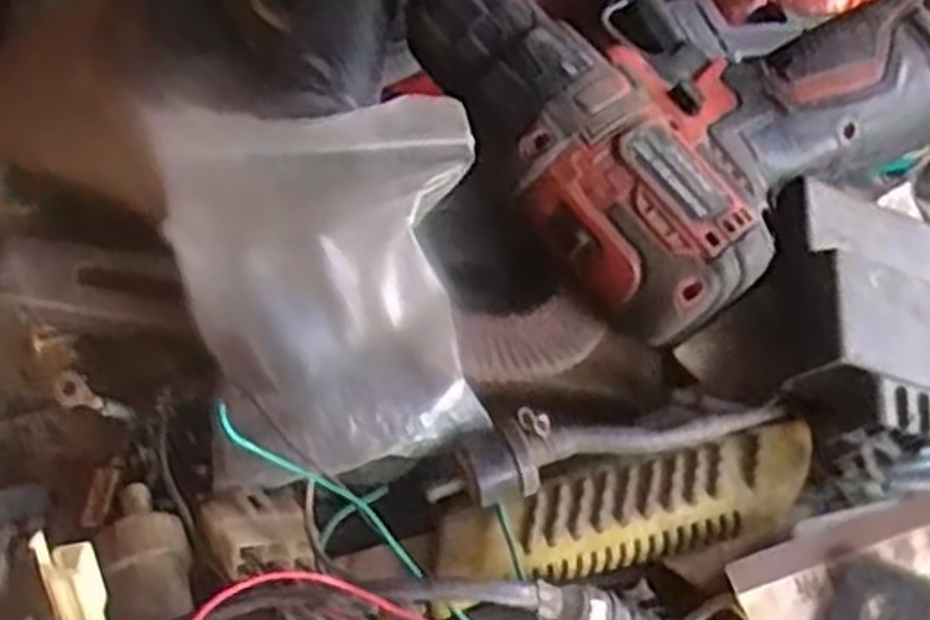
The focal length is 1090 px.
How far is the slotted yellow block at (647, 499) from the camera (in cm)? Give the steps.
Edge pixels: (435, 557), (808, 475)
Physical span: about 11.5 cm
Apparent span = sqrt((808 - 435)^2 + (557 - 475)^2) = 382 px
Distance from the camera = focal length * physical span / apparent span = 1090 * 11.5 / 382 = 32.8 cm
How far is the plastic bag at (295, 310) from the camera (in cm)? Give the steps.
Edge pixels: (335, 114), (335, 478)
Physical span: about 10.9 cm
Apparent span = 478 - 114 = 364 px
Distance from the camera = focal length * physical span / apparent span = 1090 * 10.9 / 364 = 32.6 cm
